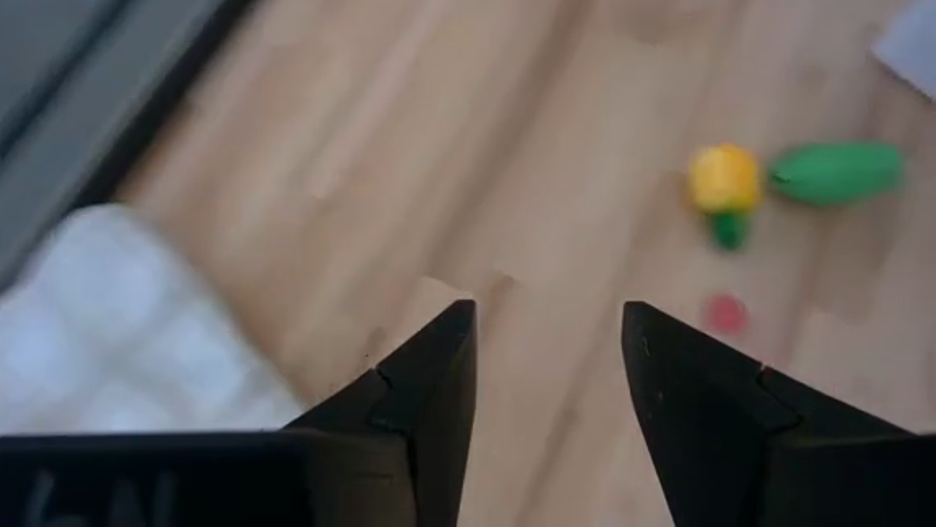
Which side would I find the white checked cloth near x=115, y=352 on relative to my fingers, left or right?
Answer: left
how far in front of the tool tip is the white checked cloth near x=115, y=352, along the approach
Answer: 194 mm
